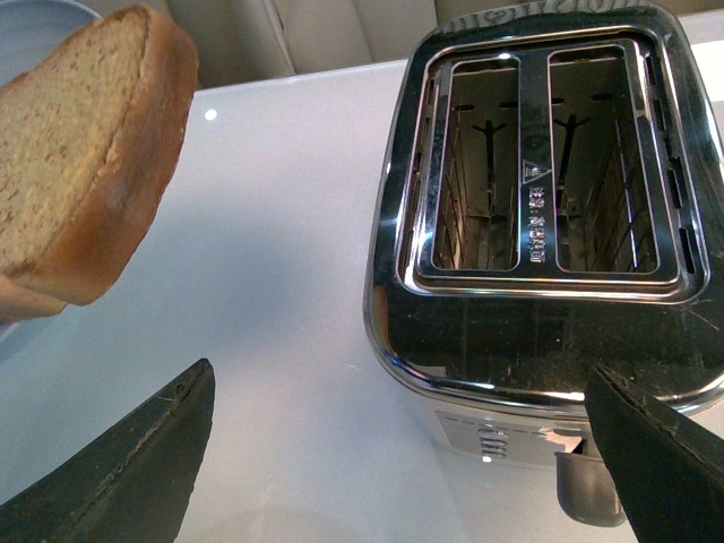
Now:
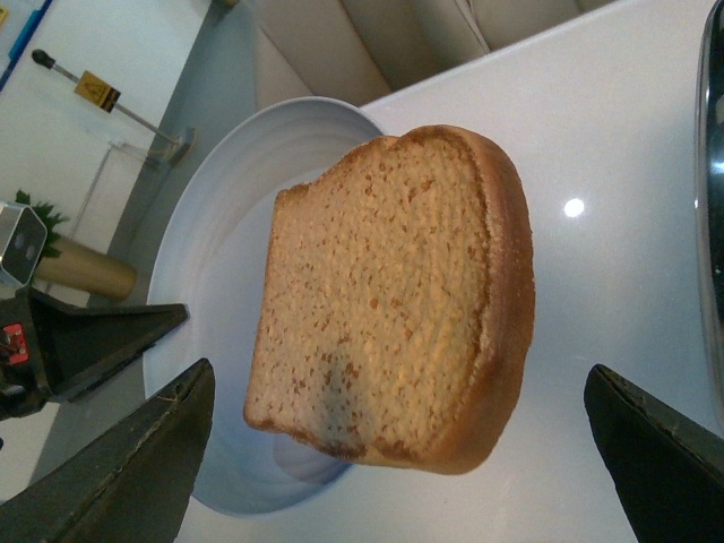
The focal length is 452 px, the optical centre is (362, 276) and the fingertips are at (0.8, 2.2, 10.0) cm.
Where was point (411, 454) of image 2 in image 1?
[30, 264]
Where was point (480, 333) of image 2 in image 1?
[109, 148]
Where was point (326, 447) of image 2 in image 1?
out of view
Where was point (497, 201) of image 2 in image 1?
[156, 55]
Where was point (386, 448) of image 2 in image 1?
[13, 270]
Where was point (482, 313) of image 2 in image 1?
[115, 134]
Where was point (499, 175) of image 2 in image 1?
[167, 40]
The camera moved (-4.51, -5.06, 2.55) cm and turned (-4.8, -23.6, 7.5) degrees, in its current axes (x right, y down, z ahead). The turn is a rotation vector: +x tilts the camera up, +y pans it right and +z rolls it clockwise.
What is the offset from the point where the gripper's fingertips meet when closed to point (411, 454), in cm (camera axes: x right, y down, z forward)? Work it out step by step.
Match in image 1: (30, 264)
Lens distortion: small
With the camera's turn undone = (30, 264) rotated by (4.8, 23.6, -7.5) degrees = (258, 256)
Shift in y = 256 - 454 = -198 px
Pixels from centre = 256 - 276 = -20 px
Depth = (focal length * move down - pixels from centre * move ahead) / shift = (452 * (-5.06) - (-20) * 2.55) / (-198) = (-2287.12 - (-51)) / (-198) = -2236.12 / (-198) = 11.3 cm
Right of the camera = (x - centre x) * depth / focal length = (411 - 362) * 11.3 / 452 = 1.2 cm
Down from the camera = (y - centre y) * depth / focal length = (454 - 276) * 11.3 / 452 = 4.5 cm
Offset = (right, down, depth) - fingertips = (1.2, 4.5, 11.3) - (0.8, 2.2, 10.0) = (0.4, 2.3, 1.3) cm
Between the fingers? no
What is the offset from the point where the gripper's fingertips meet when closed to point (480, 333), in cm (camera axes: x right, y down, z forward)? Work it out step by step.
Match in image 1: (109, 148)
Lens distortion: small
With the camera's turn undone = (109, 148) rotated by (4.8, 23.6, -7.5) degrees = (299, 145)
Shift in y = 145 - 333 = -188 px
Pixels from centre = 145 - 276 = -131 px
Depth = (focal length * move down - pixels from centre * move ahead) / shift = (452 * (-5.06) - (-131) * 2.55) / (-188) = (-2287.12 - (-334.05)) / (-188) = -1953.07 / (-188) = 10.4 cm
Right of the camera = (x - centre x) * depth / focal length = (480 - 362) * 10.4 / 452 = 2.7 cm
Down from the camera = (y - centre y) * depth / focal length = (333 - 276) * 10.4 / 452 = 1.3 cm
Offset = (right, down, depth) - fingertips = (2.7, 1.3, 10.4) - (0.8, 2.2, 10.0) = (1.9, -0.9, 0.4) cm
Between the fingers? maybe
